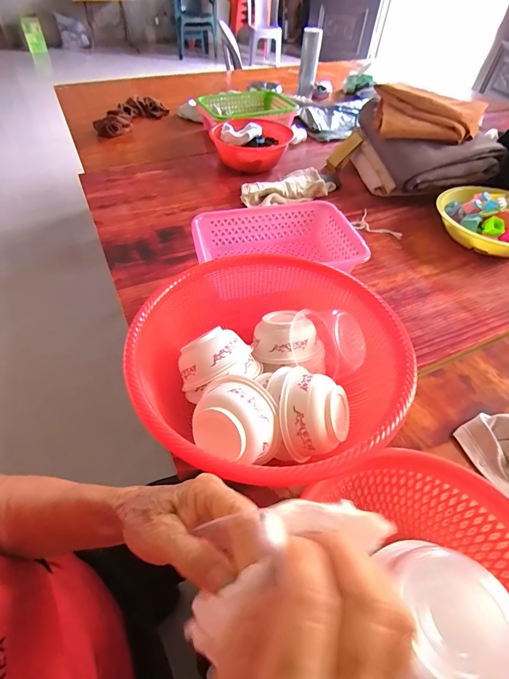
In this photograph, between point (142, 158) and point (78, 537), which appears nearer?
point (78, 537)

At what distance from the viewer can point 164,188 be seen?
0.91 m

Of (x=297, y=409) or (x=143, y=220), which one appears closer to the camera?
(x=297, y=409)

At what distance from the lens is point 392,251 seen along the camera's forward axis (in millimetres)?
771

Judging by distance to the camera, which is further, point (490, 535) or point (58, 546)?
point (490, 535)

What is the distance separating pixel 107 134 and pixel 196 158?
1.023ft

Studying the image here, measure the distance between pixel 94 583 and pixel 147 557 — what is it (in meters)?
0.25

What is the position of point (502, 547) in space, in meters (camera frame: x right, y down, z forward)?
(0.247, 0.207, 0.361)

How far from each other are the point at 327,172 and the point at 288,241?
0.41 metres

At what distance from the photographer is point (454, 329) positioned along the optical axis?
24.68 inches

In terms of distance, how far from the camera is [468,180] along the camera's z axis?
85.9 cm

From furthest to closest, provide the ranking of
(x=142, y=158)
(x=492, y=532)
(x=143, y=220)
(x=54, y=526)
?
(x=142, y=158), (x=143, y=220), (x=492, y=532), (x=54, y=526)

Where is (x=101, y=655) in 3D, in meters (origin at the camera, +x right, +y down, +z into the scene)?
(-0.159, 0.326, 0.358)

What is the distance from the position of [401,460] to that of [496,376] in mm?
301

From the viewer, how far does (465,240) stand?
75.0 cm

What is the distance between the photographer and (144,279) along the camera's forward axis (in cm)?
67.8

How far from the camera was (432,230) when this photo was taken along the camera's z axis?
0.84m

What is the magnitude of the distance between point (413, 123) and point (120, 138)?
877 millimetres

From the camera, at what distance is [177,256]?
2.411 ft

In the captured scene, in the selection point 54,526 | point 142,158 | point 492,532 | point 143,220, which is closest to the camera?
point 54,526

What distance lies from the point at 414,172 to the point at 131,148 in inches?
32.71

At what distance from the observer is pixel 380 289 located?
687 mm

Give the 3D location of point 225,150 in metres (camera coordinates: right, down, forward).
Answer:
(-0.083, -0.532, 0.957)
